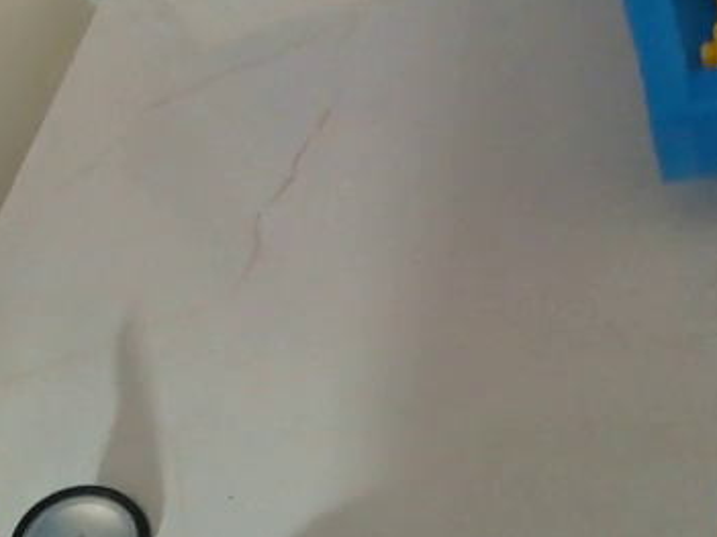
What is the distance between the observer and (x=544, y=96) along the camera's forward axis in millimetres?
325

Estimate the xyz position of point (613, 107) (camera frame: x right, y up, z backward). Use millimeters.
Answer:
(98, 62, -307)

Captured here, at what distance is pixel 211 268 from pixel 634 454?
191mm

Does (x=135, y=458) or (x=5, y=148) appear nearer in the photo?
(x=135, y=458)

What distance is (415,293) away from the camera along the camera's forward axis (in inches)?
11.74

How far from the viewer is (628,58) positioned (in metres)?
0.318

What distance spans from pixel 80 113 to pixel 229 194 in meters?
0.158

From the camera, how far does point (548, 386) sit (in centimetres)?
25.7

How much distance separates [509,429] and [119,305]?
19.1cm

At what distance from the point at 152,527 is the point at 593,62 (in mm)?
246

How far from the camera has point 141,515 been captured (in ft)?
0.950

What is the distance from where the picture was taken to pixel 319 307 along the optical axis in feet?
1.024

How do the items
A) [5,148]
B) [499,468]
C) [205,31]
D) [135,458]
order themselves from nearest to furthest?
[499,468]
[135,458]
[205,31]
[5,148]

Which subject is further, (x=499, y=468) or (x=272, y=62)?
(x=272, y=62)

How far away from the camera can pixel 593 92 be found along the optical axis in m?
0.315

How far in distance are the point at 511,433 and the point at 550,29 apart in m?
0.184

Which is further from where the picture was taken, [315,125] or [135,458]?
[315,125]

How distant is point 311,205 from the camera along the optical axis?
0.346 metres

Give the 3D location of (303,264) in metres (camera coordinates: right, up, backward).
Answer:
(-0.023, 0.002, -0.329)

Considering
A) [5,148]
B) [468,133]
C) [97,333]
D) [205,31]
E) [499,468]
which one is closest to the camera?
[499,468]

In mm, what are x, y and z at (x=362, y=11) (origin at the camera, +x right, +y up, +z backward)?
(2, 134, -411)

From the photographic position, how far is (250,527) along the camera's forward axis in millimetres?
272

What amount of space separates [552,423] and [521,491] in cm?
2.3
